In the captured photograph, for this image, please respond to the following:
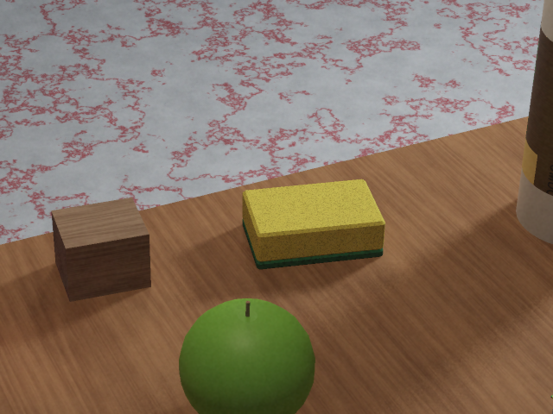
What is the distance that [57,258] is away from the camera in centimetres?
100.3

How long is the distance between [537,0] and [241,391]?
2490mm

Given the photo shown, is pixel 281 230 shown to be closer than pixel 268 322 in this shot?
No

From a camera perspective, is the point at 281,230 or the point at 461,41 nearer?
the point at 281,230

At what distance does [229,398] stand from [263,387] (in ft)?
0.07

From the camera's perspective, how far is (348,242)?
3.336 feet

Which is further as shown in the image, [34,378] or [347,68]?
[347,68]

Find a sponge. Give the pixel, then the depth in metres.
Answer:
(312, 223), 1.010 metres

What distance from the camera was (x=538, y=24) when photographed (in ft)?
10.11

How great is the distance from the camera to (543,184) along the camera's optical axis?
1030mm

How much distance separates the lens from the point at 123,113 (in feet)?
8.96

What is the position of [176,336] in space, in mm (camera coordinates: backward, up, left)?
(-951, -86, 66)

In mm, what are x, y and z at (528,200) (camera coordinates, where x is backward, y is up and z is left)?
(-1051, 5, -184)

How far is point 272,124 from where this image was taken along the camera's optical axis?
2706 millimetres

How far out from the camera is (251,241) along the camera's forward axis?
102.8 centimetres

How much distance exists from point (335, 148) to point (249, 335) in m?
1.81

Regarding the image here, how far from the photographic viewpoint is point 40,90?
2.80 metres

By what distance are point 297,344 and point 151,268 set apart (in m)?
0.20
